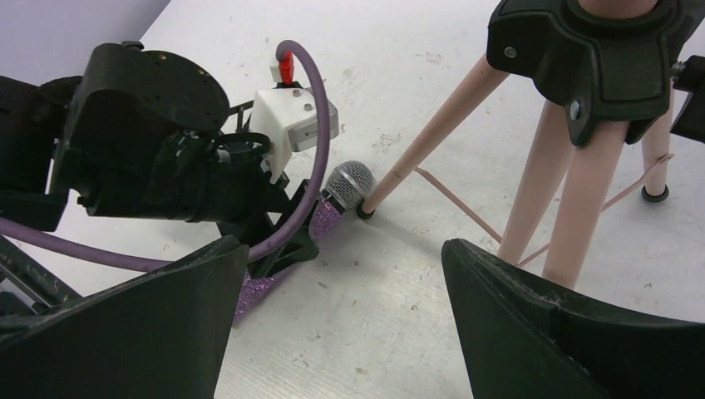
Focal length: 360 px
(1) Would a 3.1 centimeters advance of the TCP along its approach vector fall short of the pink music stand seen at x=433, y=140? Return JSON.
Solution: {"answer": true}
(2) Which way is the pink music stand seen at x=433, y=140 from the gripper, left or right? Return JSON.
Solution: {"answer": "right"}
